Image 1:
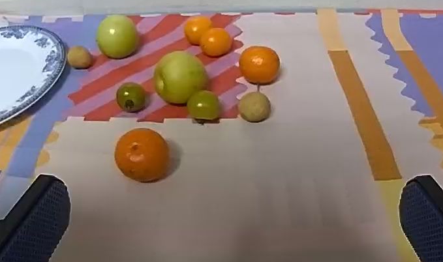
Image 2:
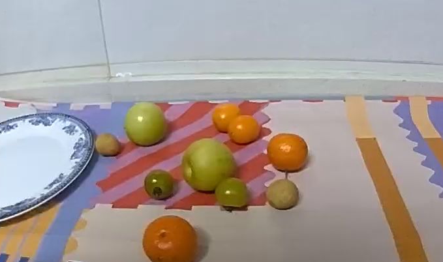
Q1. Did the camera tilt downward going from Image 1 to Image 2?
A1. no

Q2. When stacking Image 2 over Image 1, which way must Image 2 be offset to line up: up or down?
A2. up

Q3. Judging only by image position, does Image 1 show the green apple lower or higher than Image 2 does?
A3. higher

